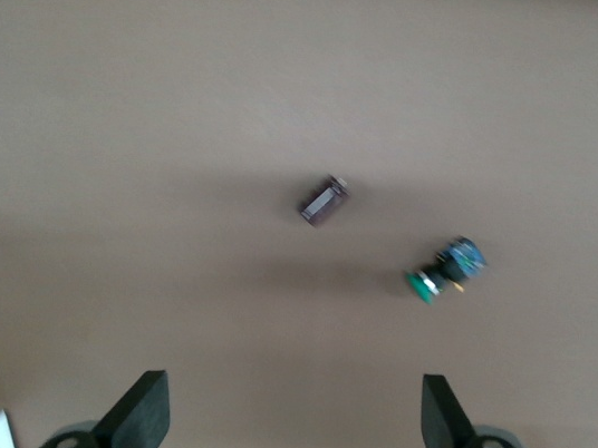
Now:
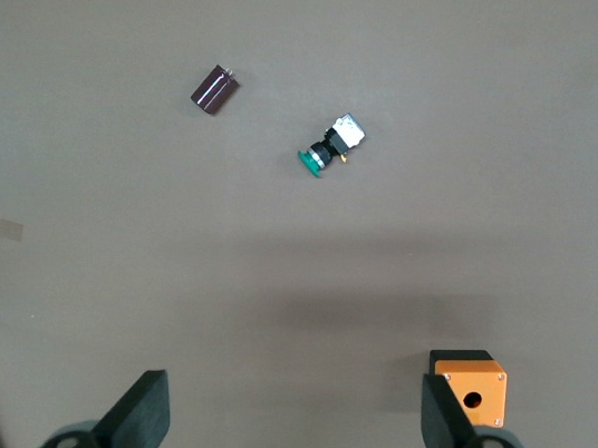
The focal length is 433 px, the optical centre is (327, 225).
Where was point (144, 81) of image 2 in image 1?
[243, 182]
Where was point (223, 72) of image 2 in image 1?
[334, 183]
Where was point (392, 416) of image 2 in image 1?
out of view
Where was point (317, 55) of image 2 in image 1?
[437, 170]
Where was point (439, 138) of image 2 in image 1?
[556, 267]
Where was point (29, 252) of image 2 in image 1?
[97, 351]
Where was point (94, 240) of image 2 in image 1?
[170, 344]
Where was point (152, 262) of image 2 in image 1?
[232, 371]
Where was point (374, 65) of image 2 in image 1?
[497, 185]
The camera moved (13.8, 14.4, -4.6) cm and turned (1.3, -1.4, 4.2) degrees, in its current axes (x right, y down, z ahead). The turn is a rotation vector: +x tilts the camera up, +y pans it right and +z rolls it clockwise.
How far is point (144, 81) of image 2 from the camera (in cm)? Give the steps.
Match in image 1: (243, 182)
Lens distortion: small
With the camera's turn undone = (243, 182) rotated by (-1.3, 1.4, -4.2) degrees = (252, 198)
Parallax in y = 198 - 81 = 117 px
Pixels from centre = 198 - 225 = -27 px
Depth = (focal length * move down - pixels from centre * move ahead) / parallax = (433 * 14.4 - (-27) * (-4.6)) / 117 = (6235.2 - 124.2) / 117 = 6111 / 117 = 52.2 cm
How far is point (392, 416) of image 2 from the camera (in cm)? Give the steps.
Match in image 1: out of view, so can't triangulate
Depth ~ 57.8 cm
